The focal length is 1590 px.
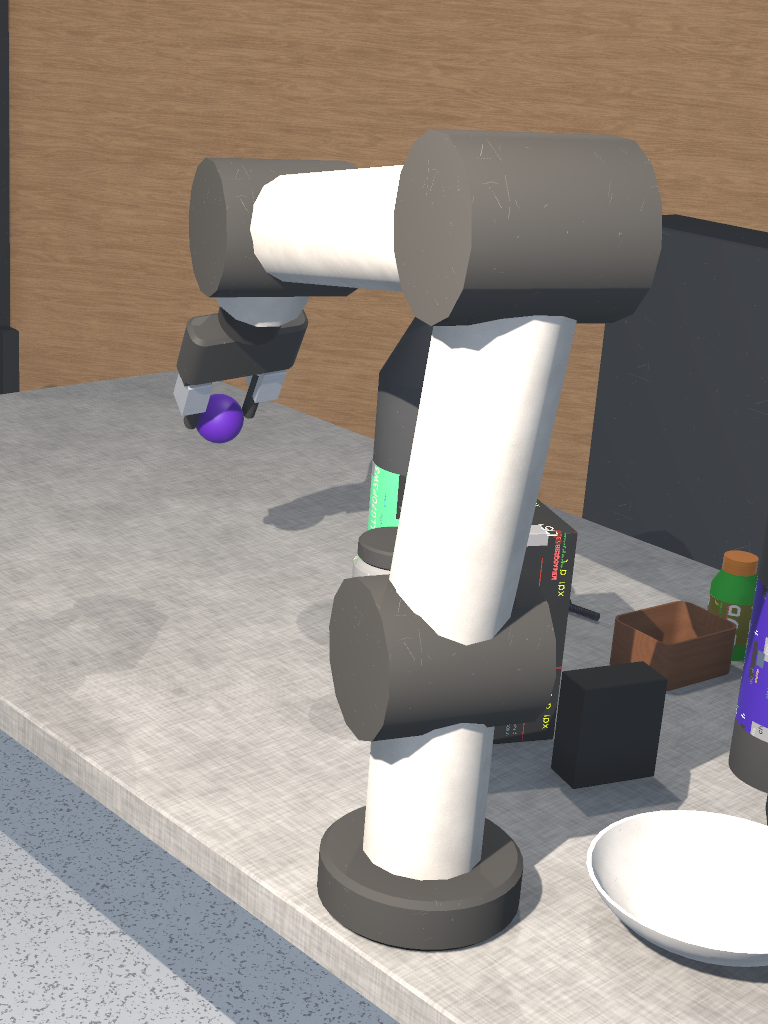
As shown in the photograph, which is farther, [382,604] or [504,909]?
[504,909]

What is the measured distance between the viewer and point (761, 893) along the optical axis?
104.3cm

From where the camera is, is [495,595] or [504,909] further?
[504,909]

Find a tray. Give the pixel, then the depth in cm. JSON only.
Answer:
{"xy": [675, 628], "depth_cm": 143.3}

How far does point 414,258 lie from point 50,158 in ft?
10.61

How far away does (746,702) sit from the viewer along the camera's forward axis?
1.19 m

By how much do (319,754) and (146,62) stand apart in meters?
2.91

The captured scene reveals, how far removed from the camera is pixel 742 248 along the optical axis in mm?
3010

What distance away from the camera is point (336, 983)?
2325mm

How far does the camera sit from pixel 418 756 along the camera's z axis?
0.95 meters

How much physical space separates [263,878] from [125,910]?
1517 mm

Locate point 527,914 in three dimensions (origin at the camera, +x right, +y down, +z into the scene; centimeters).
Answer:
(9.1, 25.5, 101.1)

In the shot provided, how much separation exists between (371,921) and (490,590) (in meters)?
0.22

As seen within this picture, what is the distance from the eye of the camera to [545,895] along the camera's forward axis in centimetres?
103.3

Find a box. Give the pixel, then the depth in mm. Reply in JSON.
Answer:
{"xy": [608, 724], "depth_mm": 1163}

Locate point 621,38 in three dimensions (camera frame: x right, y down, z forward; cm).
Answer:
(53.7, -107.0, 359.8)

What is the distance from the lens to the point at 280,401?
3984 millimetres

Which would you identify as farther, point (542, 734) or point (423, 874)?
point (542, 734)

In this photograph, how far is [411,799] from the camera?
960 mm
